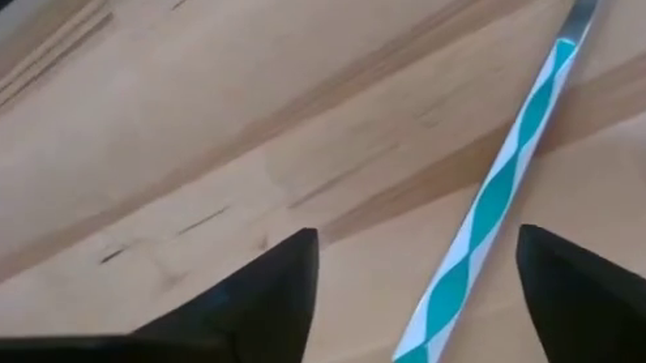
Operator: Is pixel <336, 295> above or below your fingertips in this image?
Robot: Below.
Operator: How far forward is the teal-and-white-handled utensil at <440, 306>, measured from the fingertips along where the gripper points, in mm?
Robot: 21 mm.
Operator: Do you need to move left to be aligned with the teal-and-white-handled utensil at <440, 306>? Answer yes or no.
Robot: No.
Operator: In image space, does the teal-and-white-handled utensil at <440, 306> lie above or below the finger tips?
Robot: Below.
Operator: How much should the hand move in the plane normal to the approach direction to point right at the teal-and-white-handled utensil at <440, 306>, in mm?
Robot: Right by 11 mm / down by 37 mm.
